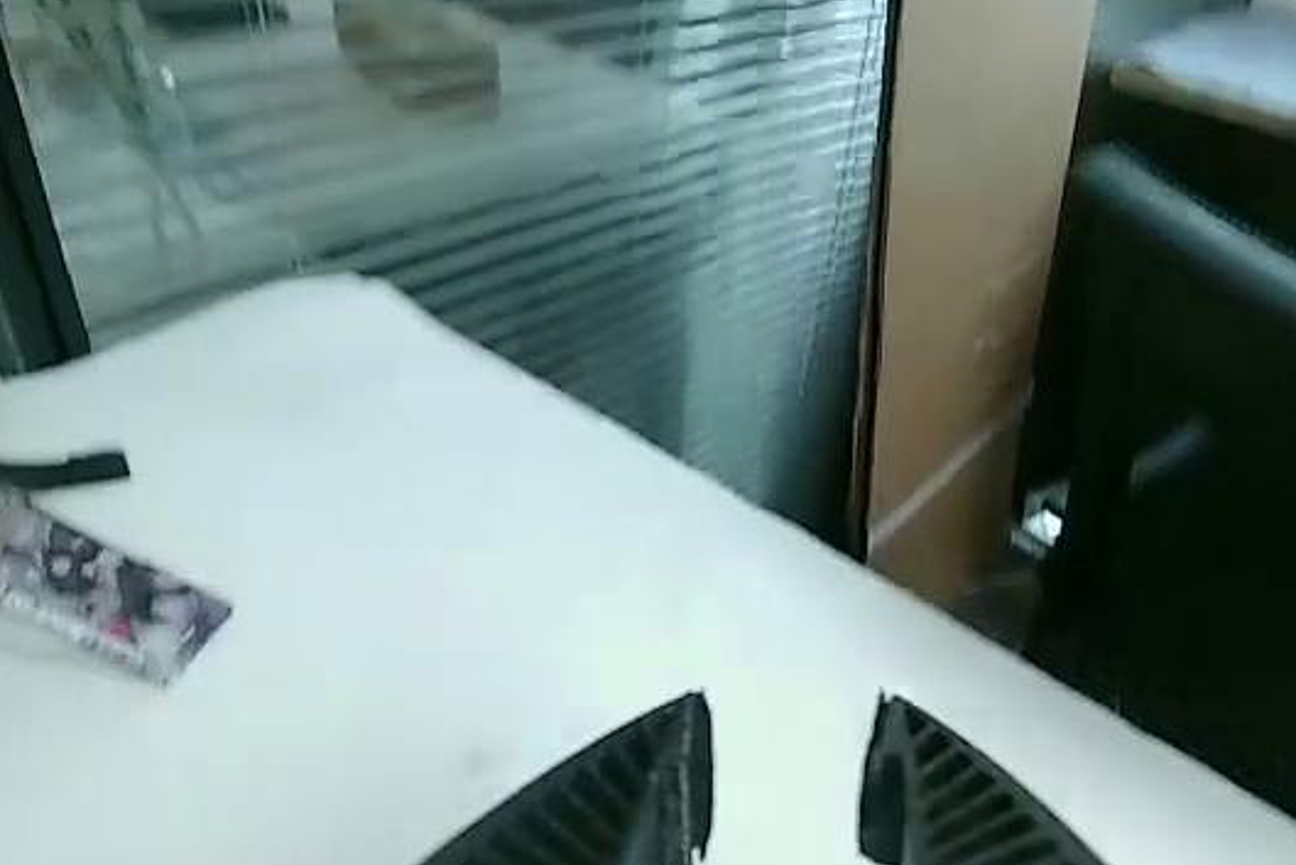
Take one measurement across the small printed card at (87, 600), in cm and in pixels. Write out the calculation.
Actual size ≈ 4.5 cm
Endpoints: (67, 640), (115, 549)
Size in the image = √((115 − 67)² + (640 − 549)²) = 103 px
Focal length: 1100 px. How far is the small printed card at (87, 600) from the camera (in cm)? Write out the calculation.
Distance = focal length × actual size / size in the image = 1100 × 4.5 / 103 = 48.1 cm
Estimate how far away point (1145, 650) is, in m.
0.68
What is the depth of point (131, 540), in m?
0.51
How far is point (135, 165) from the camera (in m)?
0.64
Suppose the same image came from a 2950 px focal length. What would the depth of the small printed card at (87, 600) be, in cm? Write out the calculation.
Distance = focal length × actual size / size in the image = 2950 × 4.5 / 103 = 128.9 cm
